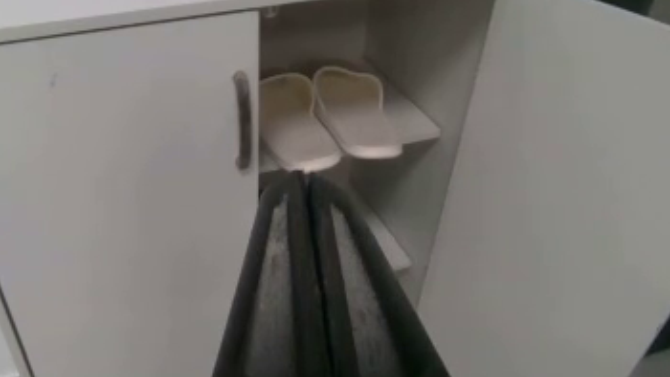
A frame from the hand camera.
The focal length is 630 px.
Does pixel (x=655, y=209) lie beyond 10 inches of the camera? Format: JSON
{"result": true}
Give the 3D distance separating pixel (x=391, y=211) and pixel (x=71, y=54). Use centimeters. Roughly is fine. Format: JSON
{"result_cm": 56}
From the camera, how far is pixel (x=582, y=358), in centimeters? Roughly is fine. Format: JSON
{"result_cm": 66}
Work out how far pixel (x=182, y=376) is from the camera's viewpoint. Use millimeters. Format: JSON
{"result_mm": 698}
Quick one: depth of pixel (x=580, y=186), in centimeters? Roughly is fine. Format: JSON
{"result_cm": 61}
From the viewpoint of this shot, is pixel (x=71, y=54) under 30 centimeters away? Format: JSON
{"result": false}
